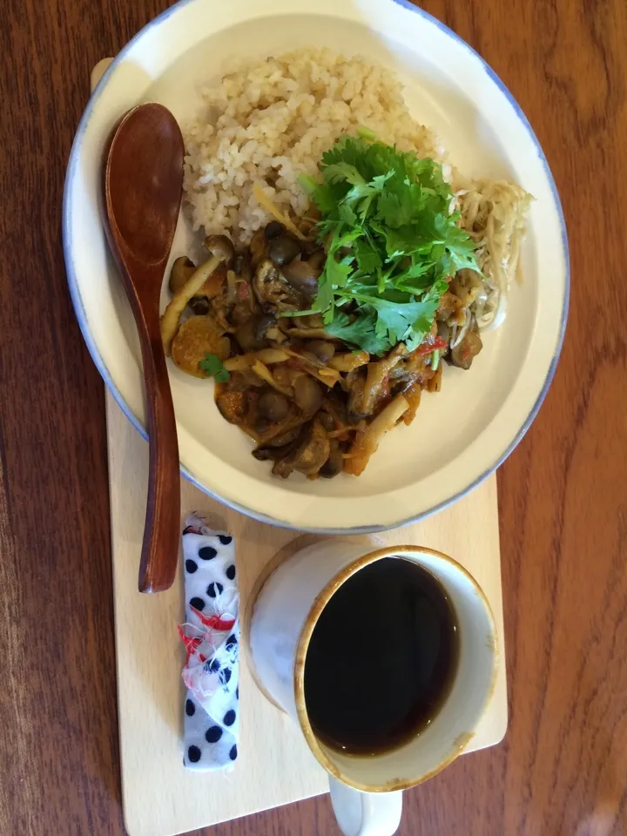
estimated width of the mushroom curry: 9.5 cm
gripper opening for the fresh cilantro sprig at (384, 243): 6.0 cm
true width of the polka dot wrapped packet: 2.2 cm
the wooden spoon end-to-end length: 19.3 cm
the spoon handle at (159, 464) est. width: 1.1 cm
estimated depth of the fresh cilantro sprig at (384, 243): 38.3 cm
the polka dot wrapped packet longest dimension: 10.5 cm
